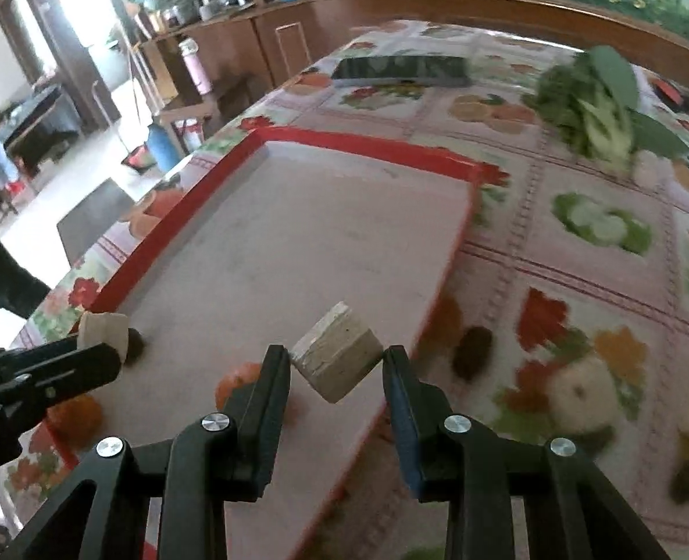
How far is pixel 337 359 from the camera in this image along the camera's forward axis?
0.363 ft

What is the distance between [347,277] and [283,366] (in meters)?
0.12

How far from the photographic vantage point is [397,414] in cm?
9.3

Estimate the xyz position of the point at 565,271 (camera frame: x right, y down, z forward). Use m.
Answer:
(0.137, -0.004, 0.192)

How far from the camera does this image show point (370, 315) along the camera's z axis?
199mm

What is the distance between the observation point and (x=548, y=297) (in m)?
0.18

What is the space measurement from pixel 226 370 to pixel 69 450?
4.78 inches

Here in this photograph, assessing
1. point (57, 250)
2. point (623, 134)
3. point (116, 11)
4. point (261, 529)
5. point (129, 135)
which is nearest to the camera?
point (261, 529)

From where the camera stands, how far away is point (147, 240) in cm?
23.7

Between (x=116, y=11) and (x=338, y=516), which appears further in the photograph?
(x=116, y=11)

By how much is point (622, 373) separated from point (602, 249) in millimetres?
87

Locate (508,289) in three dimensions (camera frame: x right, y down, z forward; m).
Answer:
(0.096, 0.006, 0.194)

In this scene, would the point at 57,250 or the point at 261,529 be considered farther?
the point at 57,250

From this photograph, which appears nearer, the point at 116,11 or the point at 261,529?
the point at 261,529

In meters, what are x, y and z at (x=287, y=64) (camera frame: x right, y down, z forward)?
(-0.228, -0.878, 1.261)

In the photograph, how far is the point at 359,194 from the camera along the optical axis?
10.20 inches

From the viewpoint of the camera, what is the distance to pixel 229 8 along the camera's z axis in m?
1.20

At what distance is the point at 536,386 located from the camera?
158 millimetres

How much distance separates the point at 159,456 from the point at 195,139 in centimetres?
170.4

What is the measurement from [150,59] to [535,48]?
1972 millimetres

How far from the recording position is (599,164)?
0.23 meters

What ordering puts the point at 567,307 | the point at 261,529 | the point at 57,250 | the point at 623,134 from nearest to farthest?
the point at 261,529
the point at 567,307
the point at 623,134
the point at 57,250

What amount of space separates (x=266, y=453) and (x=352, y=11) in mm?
1397
